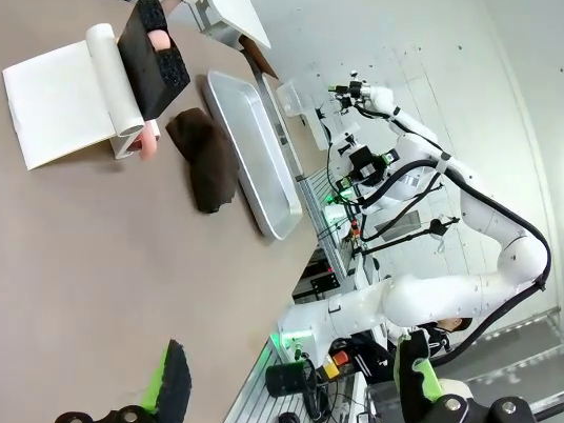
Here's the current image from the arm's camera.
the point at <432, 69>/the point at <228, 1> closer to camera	The point at <228, 1>
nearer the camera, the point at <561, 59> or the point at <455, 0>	The point at <561, 59>
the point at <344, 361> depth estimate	1.15 metres
